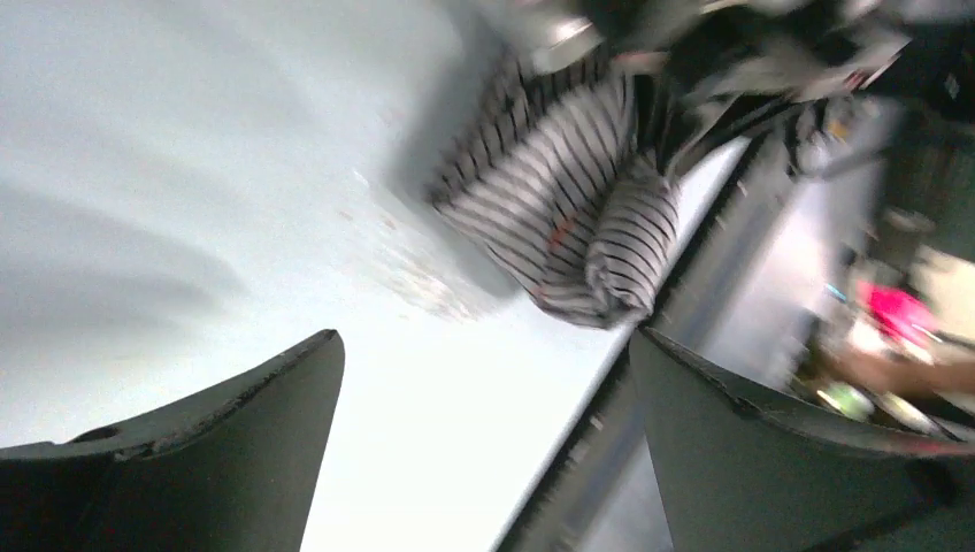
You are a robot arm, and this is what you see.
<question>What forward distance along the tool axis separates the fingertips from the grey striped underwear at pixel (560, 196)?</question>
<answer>Roughly 7.9 centimetres ahead of the tips.</answer>
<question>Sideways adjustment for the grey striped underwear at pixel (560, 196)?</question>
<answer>Close to 3.1 centimetres to the right.</answer>
